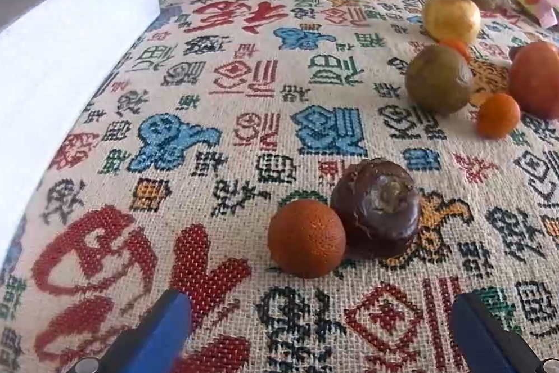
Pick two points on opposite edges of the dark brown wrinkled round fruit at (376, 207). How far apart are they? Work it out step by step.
True span ≈ 4.3 cm
Edge pixels: (361, 162), (394, 256)
Span in pixels = √((394 − 361)² + (256 − 162)²) = 100 px
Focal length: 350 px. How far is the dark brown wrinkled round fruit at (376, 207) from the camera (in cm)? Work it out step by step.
Distance from the camera = focal length × true span ÷ span in pixels = 350 × 4.3 ÷ 100 = 15.1 cm
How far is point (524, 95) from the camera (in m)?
0.236
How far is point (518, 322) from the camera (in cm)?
12.9
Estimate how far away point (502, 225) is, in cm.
16.7
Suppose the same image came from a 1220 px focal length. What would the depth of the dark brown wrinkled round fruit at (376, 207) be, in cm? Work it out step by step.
Distance from the camera = focal length × true span ÷ span in pixels = 1220 × 4.3 ÷ 100 = 52.5 cm
